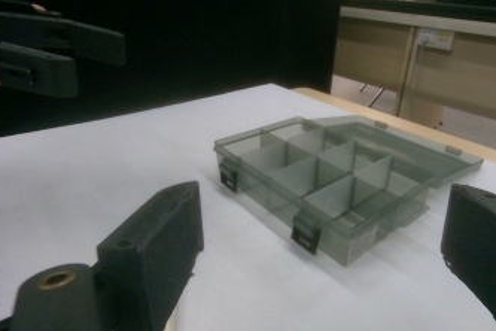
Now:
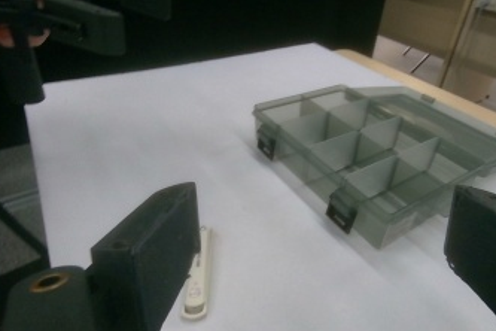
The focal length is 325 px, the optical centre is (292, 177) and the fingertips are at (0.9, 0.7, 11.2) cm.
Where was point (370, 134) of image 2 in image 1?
[327, 158]
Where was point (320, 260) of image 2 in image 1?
[289, 283]
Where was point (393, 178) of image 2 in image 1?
[354, 197]
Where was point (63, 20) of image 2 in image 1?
[12, 66]
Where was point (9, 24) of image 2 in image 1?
out of view
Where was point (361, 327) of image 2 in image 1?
out of view
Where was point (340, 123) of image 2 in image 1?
[299, 151]
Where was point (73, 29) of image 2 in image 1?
[23, 74]
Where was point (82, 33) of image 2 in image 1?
[33, 78]
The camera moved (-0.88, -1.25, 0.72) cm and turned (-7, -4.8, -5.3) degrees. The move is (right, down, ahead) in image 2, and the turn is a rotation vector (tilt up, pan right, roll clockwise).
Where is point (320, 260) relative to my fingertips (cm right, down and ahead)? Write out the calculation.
Same point in image 1: (289, 283)
Lens distortion: small
Corrected for the turn = (289, 283) rotated by (7, 4.8, 5.3) degrees = (308, 241)
Disparity in y = 241 - 260 = -19 px
Pixels from centre = 241 - 177 = 64 px
Depth = (focal length * move down - pixels from centre * move ahead) / disparity = (325 * (-1.25) - 64 * 0.72) / (-19) = (-406.25 - 46.08) / (-19) = -452.33 / (-19) = 23.8 cm
Right of the camera = (x - centre x) * depth / focal length = (320 - 292) * 23.8 / 325 = 2.1 cm
Down from the camera = (y - centre y) * depth / focal length = (260 - 177) * 23.8 / 325 = 6.1 cm
From the fingertips = (right, down, depth) - fingertips = (2.1, 6.1, 23.8) - (0.9, 0.7, 11.2) = (1.2, 5.4, 12.6) cm
Between the fingers? no
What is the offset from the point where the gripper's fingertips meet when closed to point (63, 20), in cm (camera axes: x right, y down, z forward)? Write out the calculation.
Same point in image 1: (12, 66)
Lens distortion: small
Corrected for the turn = (12, 66) rotated by (7, 4.8, 5.3) degrees = (56, 4)
Disparity in y = 4 - 20 = -16 px
Pixels from centre = 4 - 177 = -173 px
Depth = (focal length * move down - pixels from centre * move ahead) / disparity = (325 * (-1.25) - (-173) * 0.72) / (-16) = (-406.25 - (-124.56)) / (-16) = -281.69 / (-16) = 17.6 cm
Right of the camera: about -12.6 cm
Down from the camera: about -8.6 cm
From the fingertips = (right, down, depth) - fingertips = (-12.6, -8.6, 17.6) - (0.9, 0.7, 11.2) = (-13.5, -9.3, 6.4) cm
Between the fingers? no
